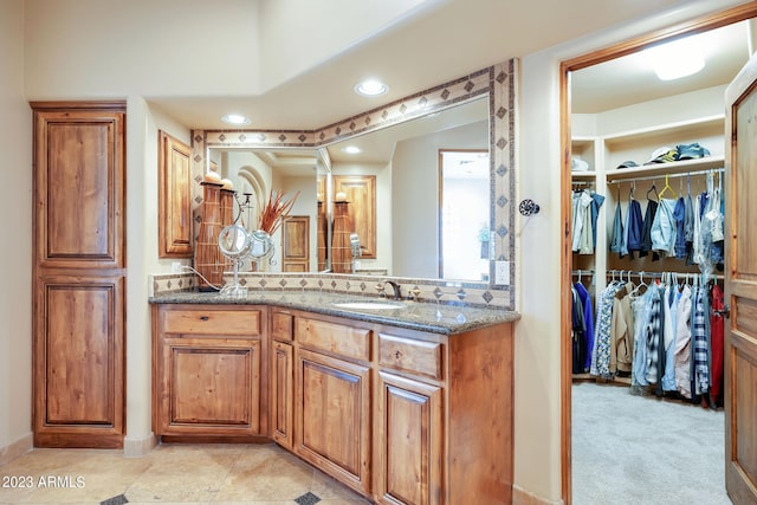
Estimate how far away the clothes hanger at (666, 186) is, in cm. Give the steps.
Edge pixels: (669, 175), (660, 200)
Real span ≈ 22.1 cm
Span in pixels = √((669 - 660)² + (200 - 175)²) = 27 px
Focal length ≈ 380 px
Depth = focal length × real span / span in pixels = 380 × 22.1 / 27 = 311.0 cm
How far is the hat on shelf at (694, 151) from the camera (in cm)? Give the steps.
Edge pixels: (675, 156), (710, 152)
Real span ≈ 26.8 cm
Span in pixels = √((710 - 675)² + (156 - 152)²) = 35 px
Depth = focal length × real span / span in pixels = 380 × 26.8 / 35 = 291.0 cm
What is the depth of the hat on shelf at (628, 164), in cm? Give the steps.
Edge pixels: (616, 167), (638, 164)
Real span ≈ 19.6 cm
Span in pixels = √((638 - 616)² + (167 - 164)²) = 22 px
Depth = focal length × real span / span in pixels = 380 × 19.6 / 22 = 338.5 cm
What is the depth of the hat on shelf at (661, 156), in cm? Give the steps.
Edge pixels: (644, 162), (675, 160)
Real span ≈ 24.8 cm
Span in pixels = √((675 - 644)² + (162 - 160)²) = 31 px
Depth = focal length × real span / span in pixels = 380 × 24.8 / 31 = 304.0 cm
